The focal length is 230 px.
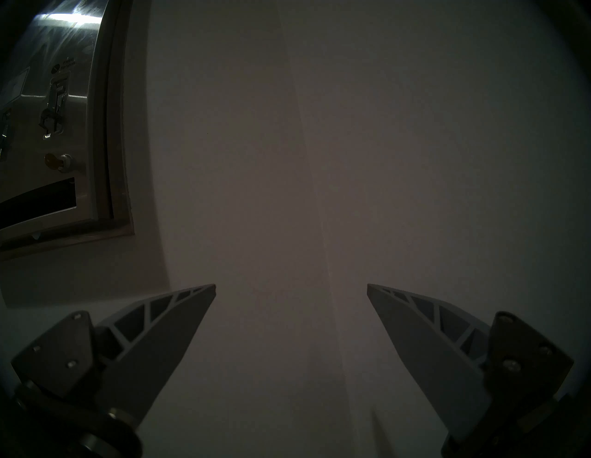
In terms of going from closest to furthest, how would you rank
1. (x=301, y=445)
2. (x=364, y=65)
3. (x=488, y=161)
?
1. (x=488, y=161)
2. (x=364, y=65)
3. (x=301, y=445)

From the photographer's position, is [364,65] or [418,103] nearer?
[418,103]

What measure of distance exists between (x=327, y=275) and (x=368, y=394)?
0.575 ft

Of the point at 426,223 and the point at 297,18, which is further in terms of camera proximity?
the point at 297,18

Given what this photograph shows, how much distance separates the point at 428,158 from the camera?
247 millimetres

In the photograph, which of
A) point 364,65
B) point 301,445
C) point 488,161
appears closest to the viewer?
point 488,161

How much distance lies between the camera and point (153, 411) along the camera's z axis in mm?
268

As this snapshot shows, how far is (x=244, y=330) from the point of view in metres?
0.299

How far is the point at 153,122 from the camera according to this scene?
0.919 ft

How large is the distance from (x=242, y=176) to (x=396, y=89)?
0.228 metres

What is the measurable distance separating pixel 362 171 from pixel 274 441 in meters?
0.422

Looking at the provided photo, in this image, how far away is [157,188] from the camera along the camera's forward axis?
28.1 cm

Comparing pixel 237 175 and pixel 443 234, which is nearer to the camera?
pixel 443 234

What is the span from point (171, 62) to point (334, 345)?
48.1cm

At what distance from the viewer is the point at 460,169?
22.1 cm

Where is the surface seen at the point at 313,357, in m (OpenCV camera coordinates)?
(0.033, 0.191, 0.316)

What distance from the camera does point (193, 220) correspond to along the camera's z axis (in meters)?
0.290

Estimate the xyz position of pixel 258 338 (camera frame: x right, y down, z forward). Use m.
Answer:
(-0.046, 0.154, 0.302)

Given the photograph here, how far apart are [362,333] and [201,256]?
9.19 inches

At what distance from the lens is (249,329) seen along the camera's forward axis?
0.300 metres

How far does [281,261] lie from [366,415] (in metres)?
0.257

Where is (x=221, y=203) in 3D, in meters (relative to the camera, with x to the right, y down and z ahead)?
(-0.095, -0.031, 0.297)

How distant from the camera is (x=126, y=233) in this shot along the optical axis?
27.0 centimetres
